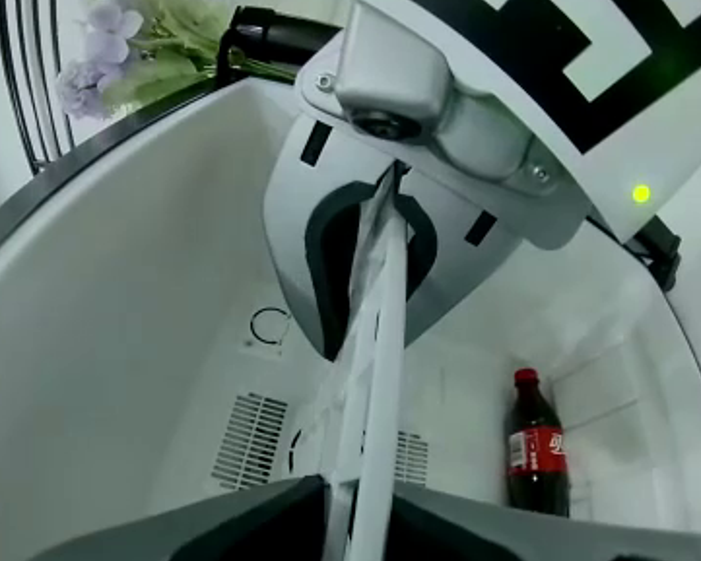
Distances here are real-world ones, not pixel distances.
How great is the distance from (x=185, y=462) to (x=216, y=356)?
0.103m

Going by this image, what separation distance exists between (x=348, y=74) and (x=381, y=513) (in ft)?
0.360

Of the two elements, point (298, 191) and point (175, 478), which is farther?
point (175, 478)

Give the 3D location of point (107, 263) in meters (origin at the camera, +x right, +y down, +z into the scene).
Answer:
(-0.100, -0.011, 0.102)

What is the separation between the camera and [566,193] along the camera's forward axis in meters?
0.084

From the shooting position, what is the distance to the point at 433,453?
25.8 cm

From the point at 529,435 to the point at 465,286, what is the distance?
0.821 feet

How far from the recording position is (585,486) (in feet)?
0.655

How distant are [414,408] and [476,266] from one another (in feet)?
0.741

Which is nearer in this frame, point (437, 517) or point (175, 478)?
point (437, 517)

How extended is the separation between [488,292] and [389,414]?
0.255 metres

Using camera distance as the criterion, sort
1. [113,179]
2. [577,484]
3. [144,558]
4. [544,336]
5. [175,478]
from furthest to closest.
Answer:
[544,336] → [577,484] → [175,478] → [113,179] → [144,558]

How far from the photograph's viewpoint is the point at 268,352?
28.2 cm

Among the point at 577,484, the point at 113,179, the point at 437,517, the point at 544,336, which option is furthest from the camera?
the point at 544,336

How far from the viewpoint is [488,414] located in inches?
11.83

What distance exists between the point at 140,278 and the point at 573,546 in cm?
18.5

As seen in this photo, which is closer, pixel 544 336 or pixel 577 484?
pixel 577 484

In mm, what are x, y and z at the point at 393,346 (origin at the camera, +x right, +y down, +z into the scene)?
(15, 23, 100)

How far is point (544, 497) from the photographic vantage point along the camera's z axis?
20.5 centimetres

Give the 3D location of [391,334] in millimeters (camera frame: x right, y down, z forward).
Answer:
(15, 19, 103)

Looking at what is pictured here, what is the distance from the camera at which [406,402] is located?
286mm

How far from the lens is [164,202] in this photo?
0.135 meters

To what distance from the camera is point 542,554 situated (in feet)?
0.110
